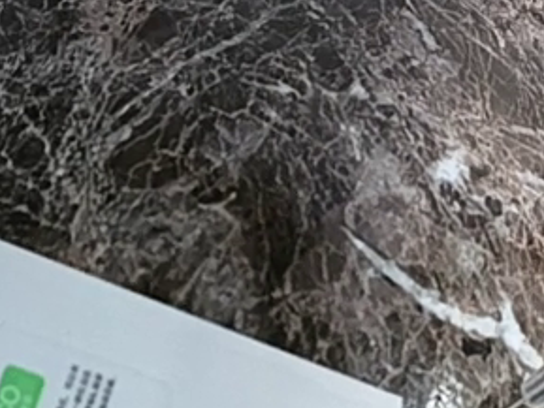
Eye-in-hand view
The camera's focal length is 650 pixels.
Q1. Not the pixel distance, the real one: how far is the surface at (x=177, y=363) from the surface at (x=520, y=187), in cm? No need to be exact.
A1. Close to 11 cm.

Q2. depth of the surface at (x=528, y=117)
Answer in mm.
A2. Depth: 185 mm.

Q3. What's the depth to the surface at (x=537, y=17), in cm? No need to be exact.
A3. About 21 cm.

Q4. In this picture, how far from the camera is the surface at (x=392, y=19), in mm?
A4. 184 mm or so.

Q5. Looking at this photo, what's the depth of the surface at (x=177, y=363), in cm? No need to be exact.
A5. Roughly 10 cm.

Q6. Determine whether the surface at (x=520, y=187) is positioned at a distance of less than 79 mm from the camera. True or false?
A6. false

